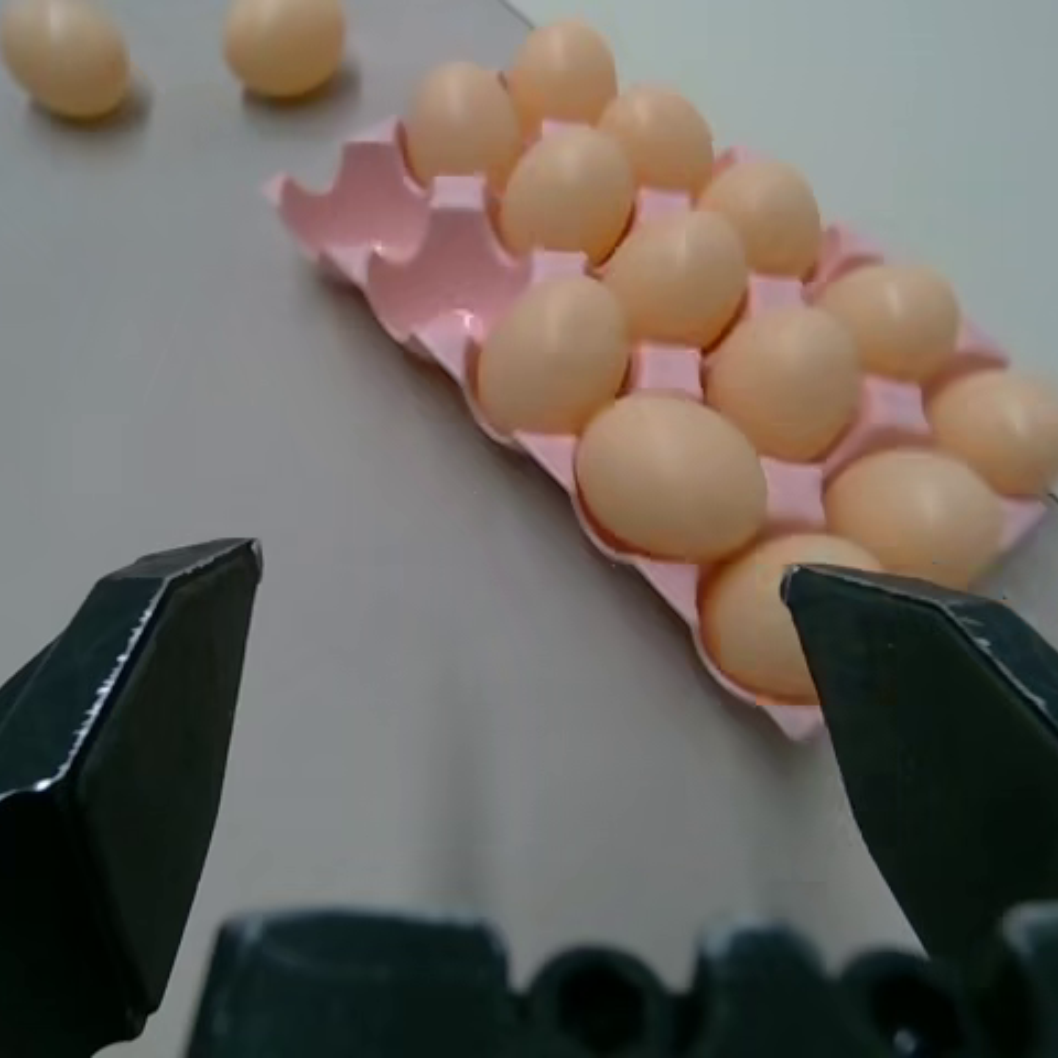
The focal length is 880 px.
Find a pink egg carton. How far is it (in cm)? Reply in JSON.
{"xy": [417, 247], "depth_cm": 27.7}
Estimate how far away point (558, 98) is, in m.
0.30
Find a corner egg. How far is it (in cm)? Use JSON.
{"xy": [746, 622], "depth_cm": 21.0}
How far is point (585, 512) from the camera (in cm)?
23.0
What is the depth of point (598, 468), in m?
0.22
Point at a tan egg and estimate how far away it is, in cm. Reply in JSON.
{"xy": [65, 54], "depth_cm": 30.6}
